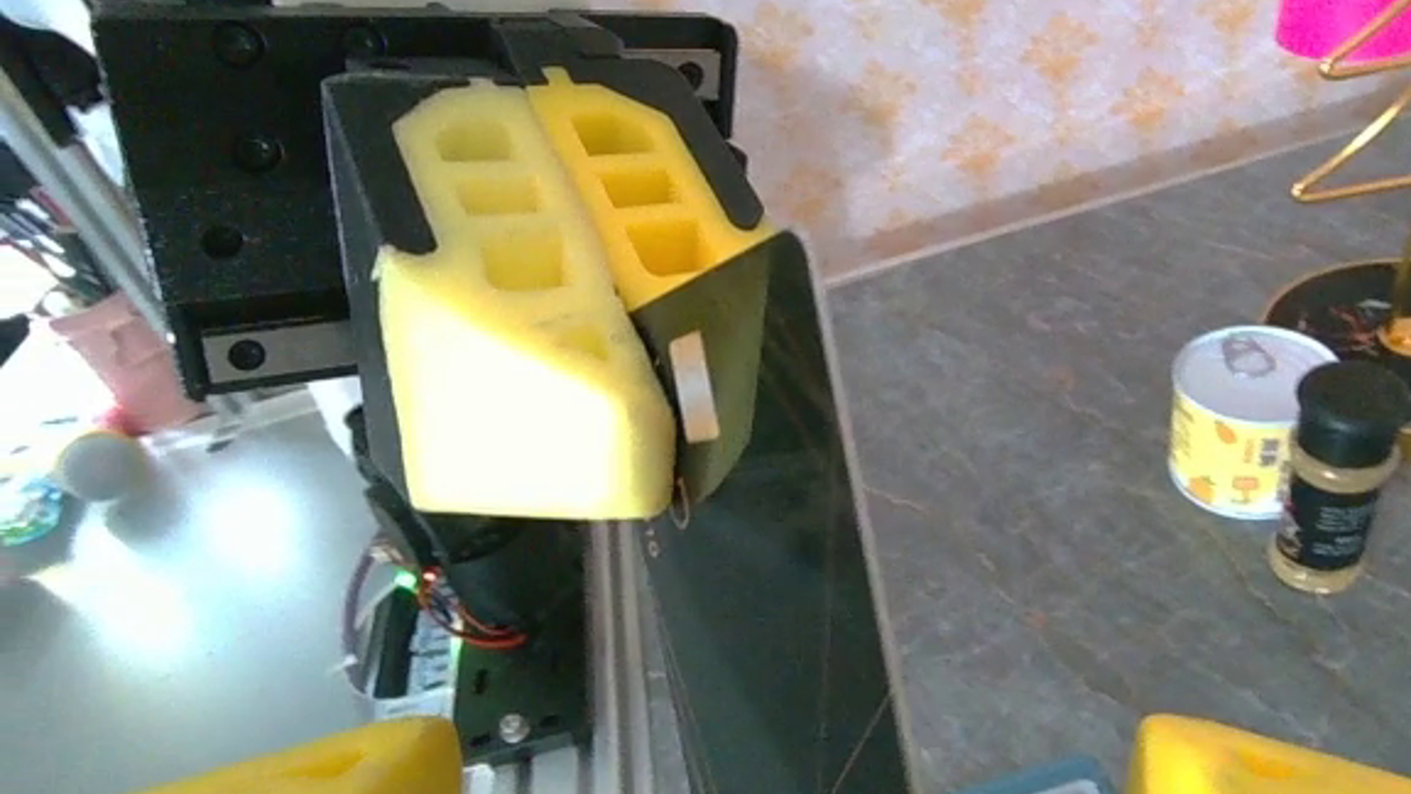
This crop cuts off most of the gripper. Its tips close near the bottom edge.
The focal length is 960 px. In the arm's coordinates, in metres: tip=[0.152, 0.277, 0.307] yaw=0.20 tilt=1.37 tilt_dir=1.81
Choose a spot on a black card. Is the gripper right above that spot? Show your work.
Black card: at (760, 567)
Spot straight below the gripper: (797, 761)
Error right in the image ~ -0.002 m
Error up in the image ~ 0.013 m
Image right, in the arm's axes = (cos(yaw), sin(yaw)) = (cos(0.20), sin(0.20)) = (0.980, 0.199)
Image up, in the arm's axes = (-sin(yaw), cos(yaw)) = (-0.199, 0.980)
Move = error right * image right + error up * image up = -0.002 * (0.980, 0.199) + 0.013 * (-0.199, 0.980) = (-0.005, 0.012) m
Goal = tip + move = (0.152, 0.277) + (-0.005, 0.012) = (0.147, 0.289) m
Distance to move = sqrt((-0.005)**2 + 0.012**2) = 0.013 m
Lined up (within 0.02 m)? 0.013 < 0.02, so yes
